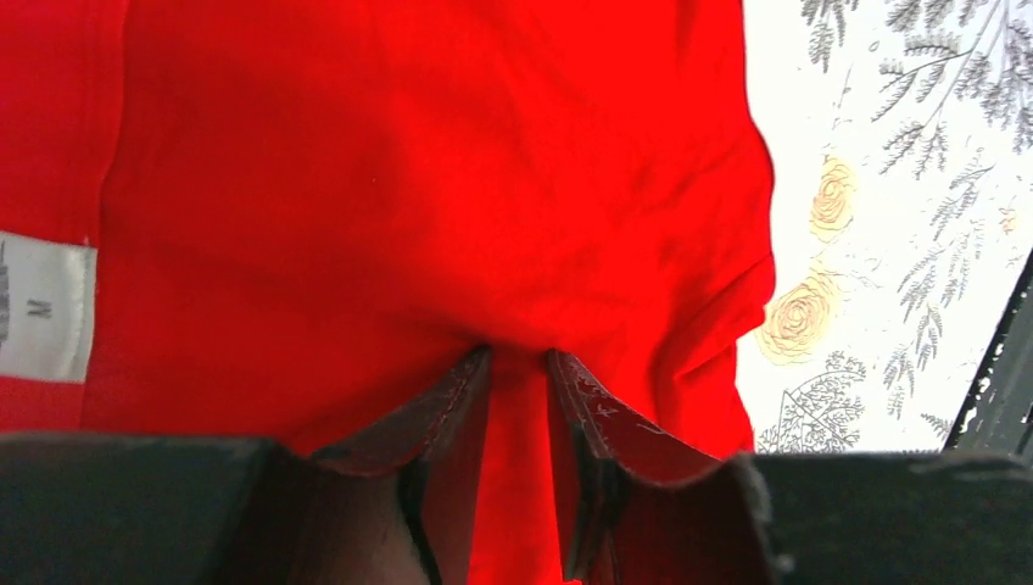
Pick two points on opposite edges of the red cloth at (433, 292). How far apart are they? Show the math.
True size ≈ 18.7 cm
Opposite edges: (98, 292), (770, 292)
Apparent size = 770 - 98 = 672 px
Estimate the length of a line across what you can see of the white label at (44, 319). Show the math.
True size ≈ 3.1 cm
Opposite edges: (42, 379), (48, 242)
Apparent size = √((48 - 42)² + (379 - 242)²) = 137 px
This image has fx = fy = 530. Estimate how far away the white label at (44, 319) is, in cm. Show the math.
Distance from the camera = focal length · true size / apparent size = 530 · 3.1 / 137 = 12.0 cm
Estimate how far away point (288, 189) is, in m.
0.123
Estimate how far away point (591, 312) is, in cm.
15.4
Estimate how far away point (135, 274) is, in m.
0.118
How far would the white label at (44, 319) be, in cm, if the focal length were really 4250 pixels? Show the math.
Distance from the camera = focal length · true size / apparent size = 4250 · 3.1 / 137 = 96.2 cm
